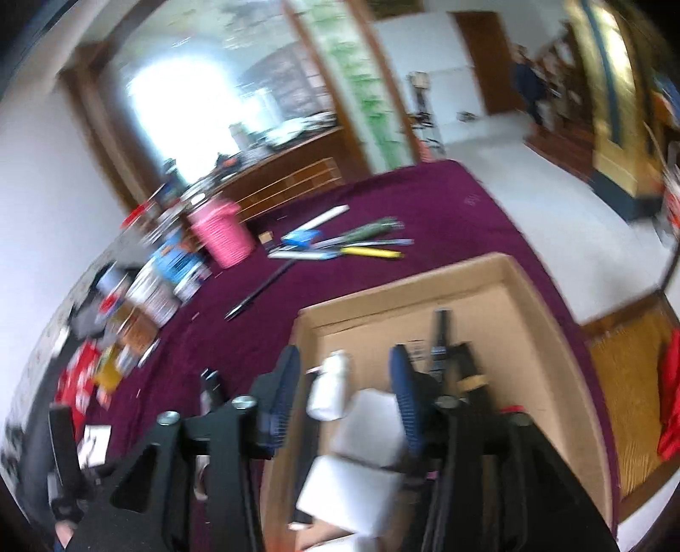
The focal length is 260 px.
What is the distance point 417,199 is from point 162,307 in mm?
536

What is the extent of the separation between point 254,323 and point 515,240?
0.352 m

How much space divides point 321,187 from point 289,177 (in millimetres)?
154

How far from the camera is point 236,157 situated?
107.7 centimetres

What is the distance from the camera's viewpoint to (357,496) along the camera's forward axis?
11.8 centimetres

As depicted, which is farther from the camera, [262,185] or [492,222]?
[262,185]

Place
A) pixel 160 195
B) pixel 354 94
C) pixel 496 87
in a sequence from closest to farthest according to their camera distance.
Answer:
pixel 354 94 < pixel 160 195 < pixel 496 87

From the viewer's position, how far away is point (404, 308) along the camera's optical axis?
24.2cm

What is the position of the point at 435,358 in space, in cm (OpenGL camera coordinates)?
(7.0, -5.3, -18.0)

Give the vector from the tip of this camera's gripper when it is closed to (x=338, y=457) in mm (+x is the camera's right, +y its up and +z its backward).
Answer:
(-4, -75, -17)

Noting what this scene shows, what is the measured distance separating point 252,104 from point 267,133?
7.23 inches

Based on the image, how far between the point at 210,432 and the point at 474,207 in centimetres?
38.6

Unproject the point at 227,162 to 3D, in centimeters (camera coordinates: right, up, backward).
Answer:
(-55.8, 60.6, -108.2)

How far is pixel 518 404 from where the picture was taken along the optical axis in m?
0.137

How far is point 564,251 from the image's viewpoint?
1.021m

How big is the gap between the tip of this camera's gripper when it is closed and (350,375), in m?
0.100

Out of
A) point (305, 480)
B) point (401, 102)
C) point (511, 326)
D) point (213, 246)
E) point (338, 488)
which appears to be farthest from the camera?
point (401, 102)

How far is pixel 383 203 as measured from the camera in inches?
17.43

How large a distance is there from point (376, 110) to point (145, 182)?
1.397m

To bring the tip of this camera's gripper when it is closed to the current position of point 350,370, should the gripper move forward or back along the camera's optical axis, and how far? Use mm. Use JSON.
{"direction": "forward", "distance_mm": 95}

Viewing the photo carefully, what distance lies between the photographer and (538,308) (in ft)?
0.473

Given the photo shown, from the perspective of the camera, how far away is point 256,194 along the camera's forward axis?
1134 millimetres

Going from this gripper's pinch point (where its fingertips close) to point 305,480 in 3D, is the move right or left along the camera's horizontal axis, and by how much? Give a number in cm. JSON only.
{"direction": "left", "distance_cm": 2.8}

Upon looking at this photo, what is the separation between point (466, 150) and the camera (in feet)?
7.900

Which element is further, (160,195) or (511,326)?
(160,195)

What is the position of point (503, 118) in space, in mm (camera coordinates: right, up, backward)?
(2630, 2745, -2979)

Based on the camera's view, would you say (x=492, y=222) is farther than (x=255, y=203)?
No
